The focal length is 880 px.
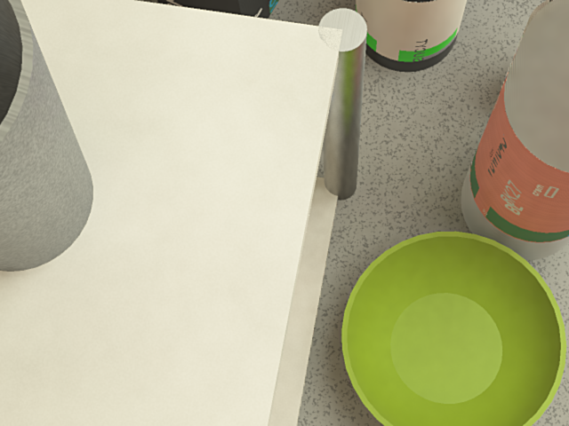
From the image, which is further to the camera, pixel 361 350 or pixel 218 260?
pixel 361 350

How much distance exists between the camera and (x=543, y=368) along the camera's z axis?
49.5 cm

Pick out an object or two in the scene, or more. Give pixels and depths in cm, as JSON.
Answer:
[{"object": "bowl", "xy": [453, 335], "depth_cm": 52.3}]

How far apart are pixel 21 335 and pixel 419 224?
0.926 feet

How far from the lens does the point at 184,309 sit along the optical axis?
341mm

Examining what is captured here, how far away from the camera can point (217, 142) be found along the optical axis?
0.361 metres

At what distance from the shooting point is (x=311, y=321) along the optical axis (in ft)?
1.728

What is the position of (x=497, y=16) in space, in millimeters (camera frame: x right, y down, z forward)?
(144, -133, 592)

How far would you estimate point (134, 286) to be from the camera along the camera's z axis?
0.344 m

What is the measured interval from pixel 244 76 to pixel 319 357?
21.7 cm

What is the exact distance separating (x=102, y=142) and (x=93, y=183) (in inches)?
0.71

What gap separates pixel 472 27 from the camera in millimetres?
590

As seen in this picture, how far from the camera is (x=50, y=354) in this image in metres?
0.338

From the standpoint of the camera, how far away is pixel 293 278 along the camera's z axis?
0.342 metres

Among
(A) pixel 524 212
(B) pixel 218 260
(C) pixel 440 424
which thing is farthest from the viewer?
(C) pixel 440 424

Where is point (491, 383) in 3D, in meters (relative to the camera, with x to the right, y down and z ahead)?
(0.121, 0.100, 0.513)

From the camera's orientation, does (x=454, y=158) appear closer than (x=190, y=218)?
No

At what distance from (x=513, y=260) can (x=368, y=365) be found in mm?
103
